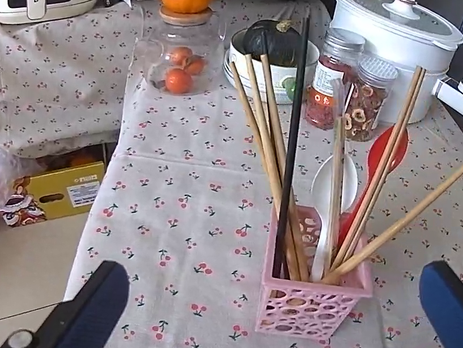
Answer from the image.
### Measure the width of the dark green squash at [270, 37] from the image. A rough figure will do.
Close to 0.09 m.

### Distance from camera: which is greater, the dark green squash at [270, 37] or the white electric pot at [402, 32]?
Probably the dark green squash.

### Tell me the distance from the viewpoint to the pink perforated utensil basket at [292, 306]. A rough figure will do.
Close to 0.25 m.

